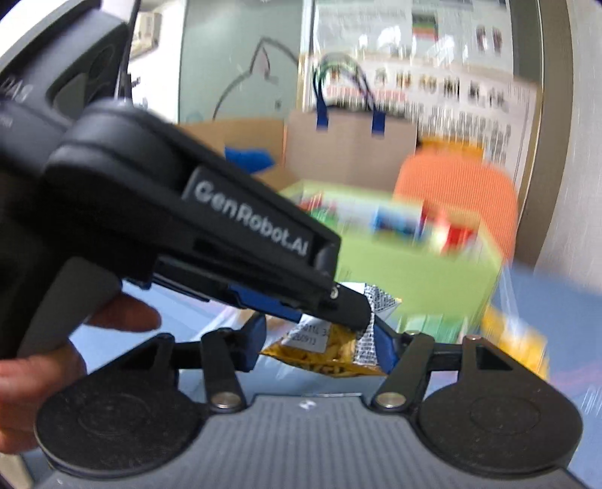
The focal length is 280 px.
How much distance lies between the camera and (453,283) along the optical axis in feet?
0.847

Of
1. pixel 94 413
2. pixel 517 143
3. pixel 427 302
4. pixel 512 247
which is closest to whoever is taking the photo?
pixel 94 413

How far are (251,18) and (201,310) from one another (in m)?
1.417

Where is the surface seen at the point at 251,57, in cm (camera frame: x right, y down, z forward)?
(-28.1, -93.3, 111.2)

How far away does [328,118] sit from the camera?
0.827 m

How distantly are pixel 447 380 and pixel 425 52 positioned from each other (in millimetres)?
1069

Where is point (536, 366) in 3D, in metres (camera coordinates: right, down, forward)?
(0.180, 0.093, 0.154)

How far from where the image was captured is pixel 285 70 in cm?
108.0

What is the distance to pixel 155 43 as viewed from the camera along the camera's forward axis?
1285 mm

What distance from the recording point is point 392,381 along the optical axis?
6.4cm

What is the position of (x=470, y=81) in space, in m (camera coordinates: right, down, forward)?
(0.578, -0.606, 0.755)

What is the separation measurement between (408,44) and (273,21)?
640 millimetres

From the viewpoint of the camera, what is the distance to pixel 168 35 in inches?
48.88

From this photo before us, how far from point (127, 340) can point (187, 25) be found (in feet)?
5.879

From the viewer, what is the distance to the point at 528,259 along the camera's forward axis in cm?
89.9

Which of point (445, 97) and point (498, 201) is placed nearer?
point (498, 201)

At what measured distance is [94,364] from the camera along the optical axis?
19.1 cm

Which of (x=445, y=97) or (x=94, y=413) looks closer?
(x=94, y=413)

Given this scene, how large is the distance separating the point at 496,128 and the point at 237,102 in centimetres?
118.1

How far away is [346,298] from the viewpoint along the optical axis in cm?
11.8

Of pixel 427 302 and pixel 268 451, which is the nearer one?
pixel 268 451

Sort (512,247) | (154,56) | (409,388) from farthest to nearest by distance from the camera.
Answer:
(154,56) → (512,247) → (409,388)

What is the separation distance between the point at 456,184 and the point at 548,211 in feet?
1.836
